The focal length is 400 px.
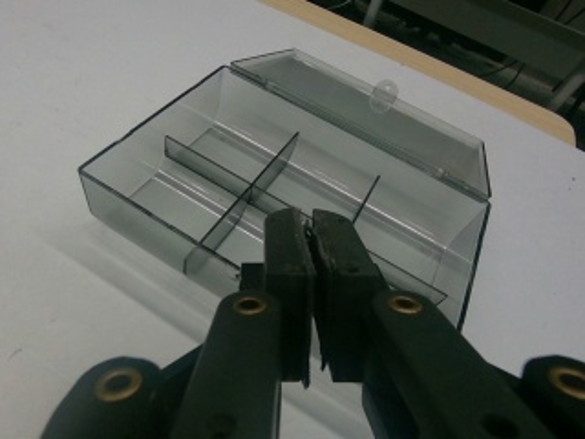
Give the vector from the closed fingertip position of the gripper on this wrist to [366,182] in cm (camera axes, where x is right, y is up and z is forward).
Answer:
(4.8, 3.2, 16.2)

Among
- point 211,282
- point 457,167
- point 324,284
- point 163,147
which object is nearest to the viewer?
point 324,284

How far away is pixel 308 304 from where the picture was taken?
79 millimetres

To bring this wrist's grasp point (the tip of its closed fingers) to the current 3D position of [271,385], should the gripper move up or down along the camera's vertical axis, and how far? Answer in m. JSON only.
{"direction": "down", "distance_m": 0.016}

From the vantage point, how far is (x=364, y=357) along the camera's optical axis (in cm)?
7.7

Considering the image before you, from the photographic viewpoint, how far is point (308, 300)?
0.260ft

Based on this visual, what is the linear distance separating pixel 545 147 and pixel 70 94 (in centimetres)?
40.2

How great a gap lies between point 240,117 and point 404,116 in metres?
0.150

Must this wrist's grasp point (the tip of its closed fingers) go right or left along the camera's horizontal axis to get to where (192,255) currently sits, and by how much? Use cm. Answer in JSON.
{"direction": "left", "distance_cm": 4.8}

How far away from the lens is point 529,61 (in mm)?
1447

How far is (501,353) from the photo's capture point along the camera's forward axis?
0.229 metres

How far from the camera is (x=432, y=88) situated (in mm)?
391

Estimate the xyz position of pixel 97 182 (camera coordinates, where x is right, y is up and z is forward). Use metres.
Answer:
(-0.089, 0.017, 0.176)

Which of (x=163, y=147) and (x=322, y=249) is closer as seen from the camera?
(x=322, y=249)

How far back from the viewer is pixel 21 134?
240 mm

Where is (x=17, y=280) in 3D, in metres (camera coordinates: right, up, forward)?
(-0.134, -0.030, 0.186)

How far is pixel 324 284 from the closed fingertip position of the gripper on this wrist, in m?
0.032

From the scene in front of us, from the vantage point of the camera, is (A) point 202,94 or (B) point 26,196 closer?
(B) point 26,196

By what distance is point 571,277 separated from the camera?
0.280 m

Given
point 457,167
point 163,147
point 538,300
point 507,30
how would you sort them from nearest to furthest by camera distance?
point 163,147, point 538,300, point 457,167, point 507,30

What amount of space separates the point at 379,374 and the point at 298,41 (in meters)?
0.379

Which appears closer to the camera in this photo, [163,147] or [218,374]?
[218,374]

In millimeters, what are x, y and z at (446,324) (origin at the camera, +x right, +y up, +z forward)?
(25, -17, 67)

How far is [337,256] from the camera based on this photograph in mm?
84

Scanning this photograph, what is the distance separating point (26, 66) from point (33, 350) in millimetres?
218

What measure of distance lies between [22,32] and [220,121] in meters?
0.182

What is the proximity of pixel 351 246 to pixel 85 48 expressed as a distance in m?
0.317
